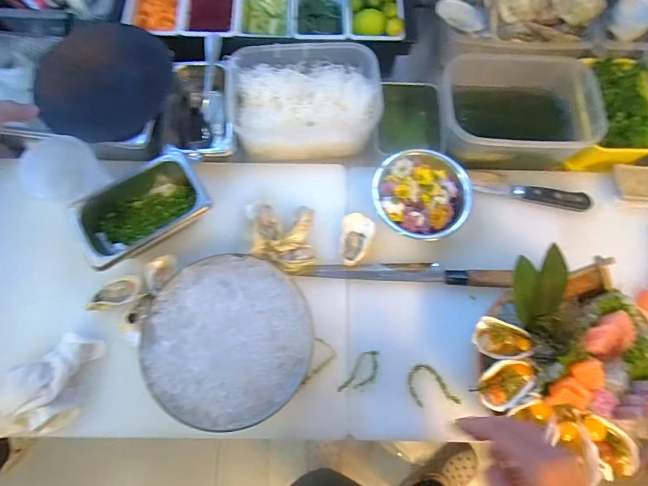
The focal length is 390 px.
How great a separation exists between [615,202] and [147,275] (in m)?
0.70

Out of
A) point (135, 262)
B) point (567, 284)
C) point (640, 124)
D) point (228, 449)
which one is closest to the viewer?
point (567, 284)

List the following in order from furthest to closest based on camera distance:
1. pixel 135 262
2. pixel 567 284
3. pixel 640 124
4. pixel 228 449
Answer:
1. pixel 228 449
2. pixel 640 124
3. pixel 135 262
4. pixel 567 284

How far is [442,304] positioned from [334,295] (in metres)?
0.16

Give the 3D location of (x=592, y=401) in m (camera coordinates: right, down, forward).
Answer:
(0.308, 0.182, 0.451)

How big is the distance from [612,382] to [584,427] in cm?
6.1

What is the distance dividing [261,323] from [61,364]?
260mm

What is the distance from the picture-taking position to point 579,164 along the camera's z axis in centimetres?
65.7

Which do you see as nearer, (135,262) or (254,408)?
(254,408)

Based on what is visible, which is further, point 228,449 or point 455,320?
point 228,449

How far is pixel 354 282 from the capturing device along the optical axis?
0.57 metres

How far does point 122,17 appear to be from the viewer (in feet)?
2.08

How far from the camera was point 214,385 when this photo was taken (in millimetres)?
470

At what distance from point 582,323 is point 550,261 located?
0.10 meters

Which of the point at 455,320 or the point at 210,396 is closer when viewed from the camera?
the point at 210,396

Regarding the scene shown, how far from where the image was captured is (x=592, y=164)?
0.65 metres

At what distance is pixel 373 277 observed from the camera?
575 millimetres

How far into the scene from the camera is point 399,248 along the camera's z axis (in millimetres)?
583

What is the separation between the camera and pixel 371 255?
575 millimetres

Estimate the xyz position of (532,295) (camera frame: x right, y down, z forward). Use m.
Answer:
(0.242, 0.062, 0.454)

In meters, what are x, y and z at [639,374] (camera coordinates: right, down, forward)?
(0.351, 0.146, 0.438)

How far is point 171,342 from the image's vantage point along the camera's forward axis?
489 mm

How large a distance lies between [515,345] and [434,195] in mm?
228
